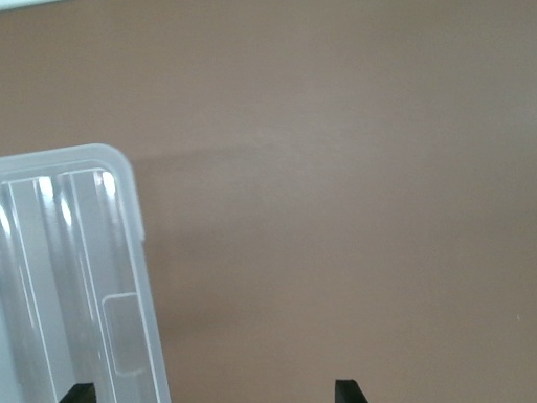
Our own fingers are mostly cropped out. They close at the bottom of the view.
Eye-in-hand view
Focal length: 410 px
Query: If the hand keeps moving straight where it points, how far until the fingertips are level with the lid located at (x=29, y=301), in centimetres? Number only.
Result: 34.2
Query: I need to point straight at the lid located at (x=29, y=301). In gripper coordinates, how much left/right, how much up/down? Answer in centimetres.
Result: left: 25.5, down: 5.6
